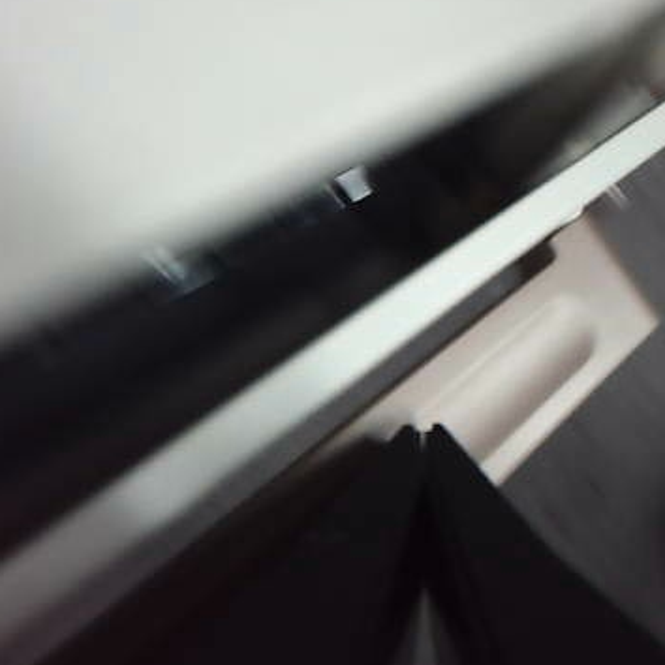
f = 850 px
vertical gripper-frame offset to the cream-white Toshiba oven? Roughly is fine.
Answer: 5 cm up
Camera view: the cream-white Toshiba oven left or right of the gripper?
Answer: left
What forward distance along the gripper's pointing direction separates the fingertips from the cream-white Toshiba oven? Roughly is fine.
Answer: around 1 cm
